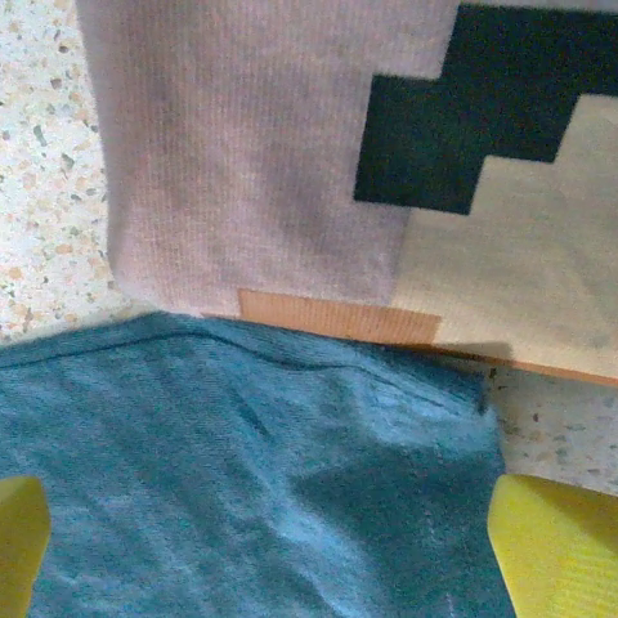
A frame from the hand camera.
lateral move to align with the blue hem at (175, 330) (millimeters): 21 to the left
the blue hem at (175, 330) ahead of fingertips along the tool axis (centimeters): 4
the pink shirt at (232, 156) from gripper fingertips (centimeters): 6
